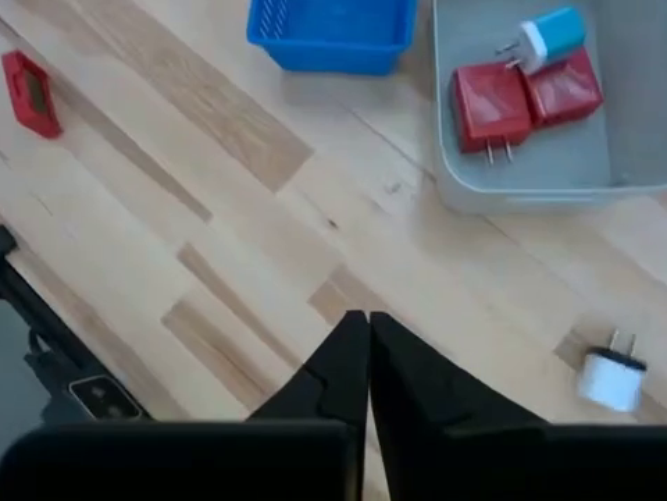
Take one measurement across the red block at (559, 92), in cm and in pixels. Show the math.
Real size ≈ 4.8 cm
Endpoints: (530, 104), (596, 78)
Apparent size = √((596 − 530)² + (104 − 78)²) = 71 px
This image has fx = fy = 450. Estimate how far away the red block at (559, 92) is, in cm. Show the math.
Depth = focal length × real size / apparent size = 450 × 4.8 / 71 = 30.4 cm
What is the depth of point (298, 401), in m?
0.063
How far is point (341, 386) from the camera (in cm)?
6.8
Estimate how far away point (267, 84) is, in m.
0.367
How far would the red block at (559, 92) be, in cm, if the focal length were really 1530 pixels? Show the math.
Depth = focal length × real size / apparent size = 1530 × 4.8 / 71 = 103.4 cm
